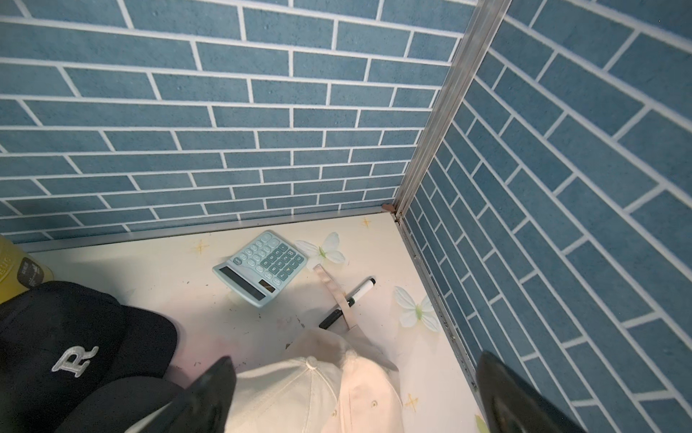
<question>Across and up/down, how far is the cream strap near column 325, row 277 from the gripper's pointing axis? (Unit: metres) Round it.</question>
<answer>0.06 m to the left; 0.25 m down</answer>
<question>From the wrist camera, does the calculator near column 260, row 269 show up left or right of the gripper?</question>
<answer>left</answer>
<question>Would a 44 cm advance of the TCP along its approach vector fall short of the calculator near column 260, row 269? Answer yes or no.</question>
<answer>no</answer>
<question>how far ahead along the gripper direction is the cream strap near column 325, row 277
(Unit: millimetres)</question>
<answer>about 367 mm</answer>
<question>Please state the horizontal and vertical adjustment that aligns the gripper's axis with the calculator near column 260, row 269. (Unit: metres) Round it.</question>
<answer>0.18 m to the left; 0.21 m down</answer>
